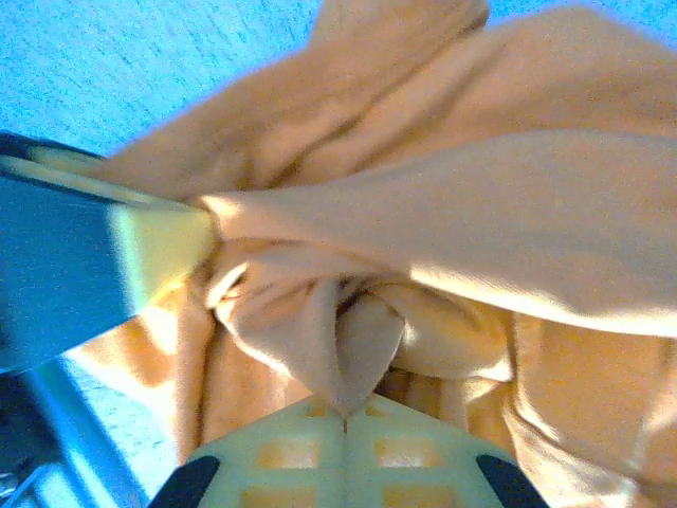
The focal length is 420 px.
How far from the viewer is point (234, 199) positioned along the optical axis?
0.140m

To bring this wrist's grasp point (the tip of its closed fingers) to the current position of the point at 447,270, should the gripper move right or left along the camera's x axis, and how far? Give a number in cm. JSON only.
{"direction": "right", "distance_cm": 3.1}

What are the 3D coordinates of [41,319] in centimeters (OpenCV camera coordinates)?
(-8.5, 1.7, 11.7)

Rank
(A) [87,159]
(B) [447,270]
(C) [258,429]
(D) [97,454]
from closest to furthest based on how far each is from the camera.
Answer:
(C) [258,429] → (B) [447,270] → (A) [87,159] → (D) [97,454]

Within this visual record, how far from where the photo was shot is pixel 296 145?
16.8 cm

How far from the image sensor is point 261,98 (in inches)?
6.56

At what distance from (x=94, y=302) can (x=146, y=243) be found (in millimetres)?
23

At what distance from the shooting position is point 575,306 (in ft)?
0.395

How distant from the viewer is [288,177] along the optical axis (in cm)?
17.2

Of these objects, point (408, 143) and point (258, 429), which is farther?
point (408, 143)

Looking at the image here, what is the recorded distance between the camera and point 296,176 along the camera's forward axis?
0.172 meters

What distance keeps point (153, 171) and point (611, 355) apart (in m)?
0.174

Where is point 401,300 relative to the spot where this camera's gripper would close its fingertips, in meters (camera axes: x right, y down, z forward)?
(0.018, -0.021, 0.038)

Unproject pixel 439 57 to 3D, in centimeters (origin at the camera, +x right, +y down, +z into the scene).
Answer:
(4.0, -8.1, 16.5)

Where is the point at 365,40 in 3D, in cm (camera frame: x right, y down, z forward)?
(1.0, -8.9, 16.8)

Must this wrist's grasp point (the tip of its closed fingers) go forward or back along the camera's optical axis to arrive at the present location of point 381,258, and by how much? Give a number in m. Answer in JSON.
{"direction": "forward", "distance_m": 0.036}

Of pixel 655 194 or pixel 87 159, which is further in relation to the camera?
pixel 87 159

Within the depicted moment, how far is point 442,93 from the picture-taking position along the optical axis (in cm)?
16.1

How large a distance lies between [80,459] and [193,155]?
212 millimetres

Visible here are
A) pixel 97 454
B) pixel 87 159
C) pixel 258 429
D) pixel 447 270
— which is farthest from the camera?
pixel 97 454

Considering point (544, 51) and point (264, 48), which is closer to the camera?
point (544, 51)

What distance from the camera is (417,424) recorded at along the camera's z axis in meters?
0.073

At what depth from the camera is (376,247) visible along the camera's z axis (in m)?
0.130

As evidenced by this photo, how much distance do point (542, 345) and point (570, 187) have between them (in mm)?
53

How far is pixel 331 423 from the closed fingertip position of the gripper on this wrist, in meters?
0.020

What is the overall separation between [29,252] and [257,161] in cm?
8.7

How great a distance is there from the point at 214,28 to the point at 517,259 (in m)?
0.254
